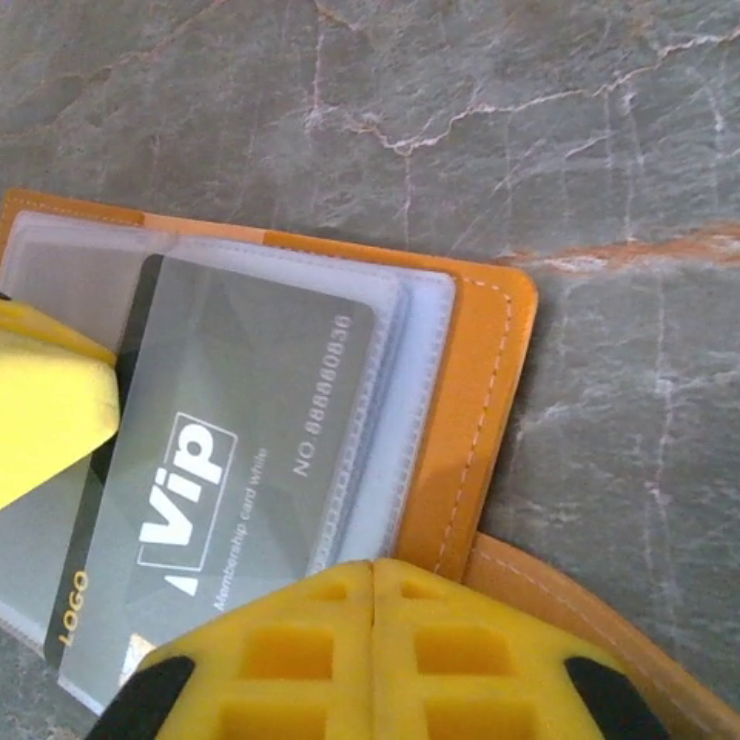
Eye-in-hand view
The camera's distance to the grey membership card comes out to 4.2 inches.
